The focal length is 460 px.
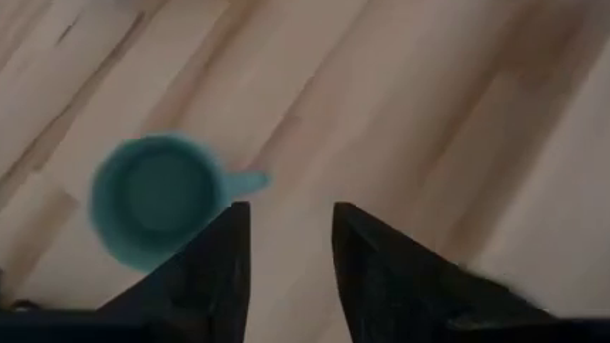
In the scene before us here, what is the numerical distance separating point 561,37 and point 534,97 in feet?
0.213

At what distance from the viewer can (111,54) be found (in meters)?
0.356

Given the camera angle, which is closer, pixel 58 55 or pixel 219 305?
pixel 219 305

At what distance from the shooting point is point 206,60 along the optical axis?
1.233 feet

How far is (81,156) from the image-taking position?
1.163 feet

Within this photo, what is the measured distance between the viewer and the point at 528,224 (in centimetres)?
28.6

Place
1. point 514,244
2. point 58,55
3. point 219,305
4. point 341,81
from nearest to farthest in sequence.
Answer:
point 219,305 < point 514,244 < point 58,55 < point 341,81

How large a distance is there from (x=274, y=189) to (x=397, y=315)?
324 millimetres

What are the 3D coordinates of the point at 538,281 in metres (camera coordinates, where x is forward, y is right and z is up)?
(0.288, 0.137, -0.064)

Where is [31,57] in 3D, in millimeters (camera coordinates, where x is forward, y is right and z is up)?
(341, -218, 91)

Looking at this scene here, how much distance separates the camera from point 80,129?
0.353m

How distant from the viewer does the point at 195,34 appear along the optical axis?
372 millimetres

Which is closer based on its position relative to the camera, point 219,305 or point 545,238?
point 219,305

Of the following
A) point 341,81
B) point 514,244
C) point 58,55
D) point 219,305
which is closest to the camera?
point 219,305

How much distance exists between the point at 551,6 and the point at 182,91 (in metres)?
0.359

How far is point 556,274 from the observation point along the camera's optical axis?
0.292 meters

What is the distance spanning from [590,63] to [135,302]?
319 millimetres

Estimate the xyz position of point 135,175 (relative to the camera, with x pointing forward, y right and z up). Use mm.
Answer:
(363, -138, -3)

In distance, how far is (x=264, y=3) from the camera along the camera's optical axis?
386 millimetres

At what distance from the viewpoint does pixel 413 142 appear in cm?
42.6

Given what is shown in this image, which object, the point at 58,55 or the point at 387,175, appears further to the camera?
the point at 387,175

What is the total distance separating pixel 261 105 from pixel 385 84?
114 mm

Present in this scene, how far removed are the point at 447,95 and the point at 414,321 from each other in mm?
392
